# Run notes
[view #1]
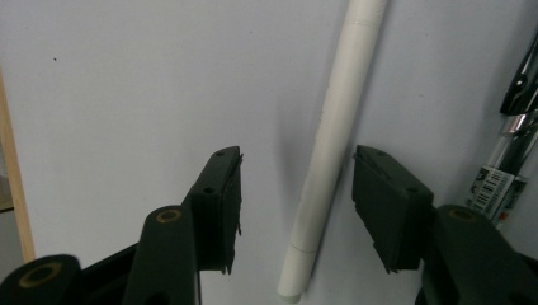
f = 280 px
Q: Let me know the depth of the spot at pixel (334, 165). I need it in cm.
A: 11.1
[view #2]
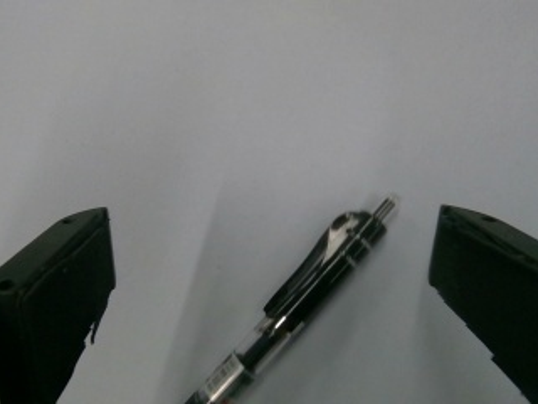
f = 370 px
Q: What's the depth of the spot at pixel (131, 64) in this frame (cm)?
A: 16.6
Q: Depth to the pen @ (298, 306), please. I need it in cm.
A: 12.6
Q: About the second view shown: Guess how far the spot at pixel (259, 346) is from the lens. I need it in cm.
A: 12.5
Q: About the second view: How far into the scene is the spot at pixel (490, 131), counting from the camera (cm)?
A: 14.1
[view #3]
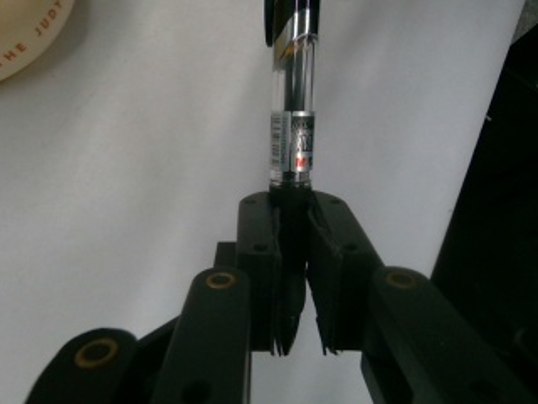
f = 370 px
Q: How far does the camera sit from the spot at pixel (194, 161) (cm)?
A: 15.0
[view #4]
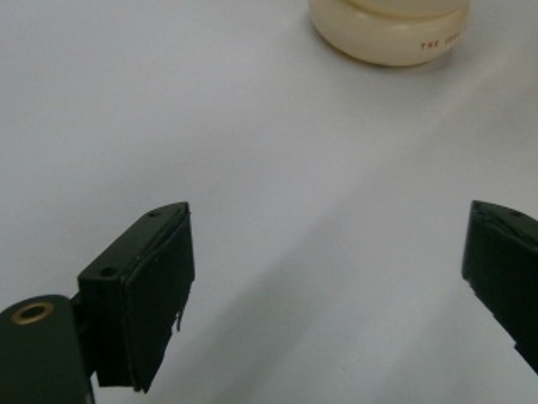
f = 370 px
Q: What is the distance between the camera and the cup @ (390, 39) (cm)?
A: 20.4
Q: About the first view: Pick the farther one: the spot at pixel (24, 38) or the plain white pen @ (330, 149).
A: spot at pixel (24, 38)
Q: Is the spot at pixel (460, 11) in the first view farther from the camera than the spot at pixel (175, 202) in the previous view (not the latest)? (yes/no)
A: No
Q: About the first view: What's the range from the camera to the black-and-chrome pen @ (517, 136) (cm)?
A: 8.3
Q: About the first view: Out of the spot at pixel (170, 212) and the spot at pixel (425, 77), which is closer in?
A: spot at pixel (170, 212)
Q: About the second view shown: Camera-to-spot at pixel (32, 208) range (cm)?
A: 15.6
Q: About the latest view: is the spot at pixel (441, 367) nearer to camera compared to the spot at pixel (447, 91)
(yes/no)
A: Yes
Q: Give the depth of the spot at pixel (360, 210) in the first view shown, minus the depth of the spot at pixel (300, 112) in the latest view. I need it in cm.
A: -11.2
